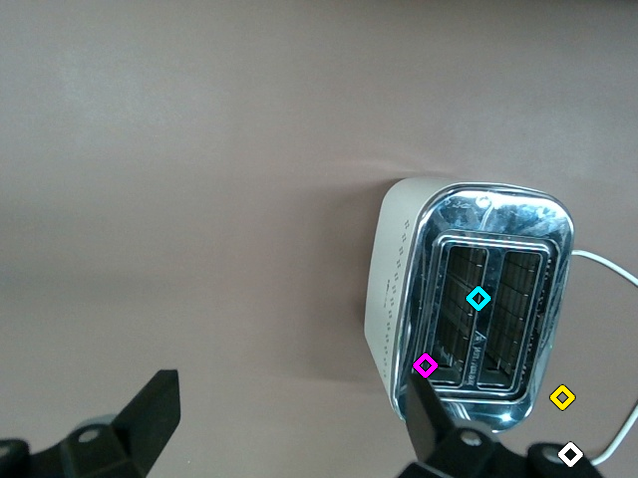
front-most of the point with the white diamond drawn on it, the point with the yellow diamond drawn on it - The point with the white diamond drawn on it.
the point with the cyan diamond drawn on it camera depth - 0.369 m.
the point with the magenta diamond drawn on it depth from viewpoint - 0.373 m.
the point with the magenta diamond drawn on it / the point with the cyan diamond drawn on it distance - 0.082 m.
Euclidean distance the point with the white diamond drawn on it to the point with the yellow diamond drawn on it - 0.612 m.
